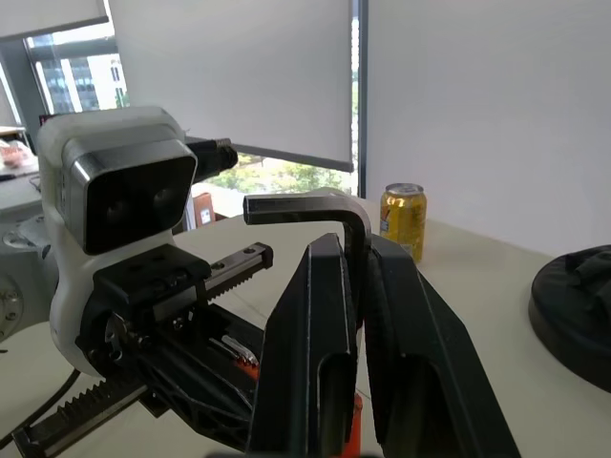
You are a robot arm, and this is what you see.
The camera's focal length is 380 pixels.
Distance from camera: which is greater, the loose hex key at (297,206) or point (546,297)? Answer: point (546,297)
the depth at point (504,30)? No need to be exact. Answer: 64 cm
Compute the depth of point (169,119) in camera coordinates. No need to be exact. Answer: 14 cm
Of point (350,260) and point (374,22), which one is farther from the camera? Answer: point (374,22)
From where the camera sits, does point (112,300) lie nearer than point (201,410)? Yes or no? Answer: no
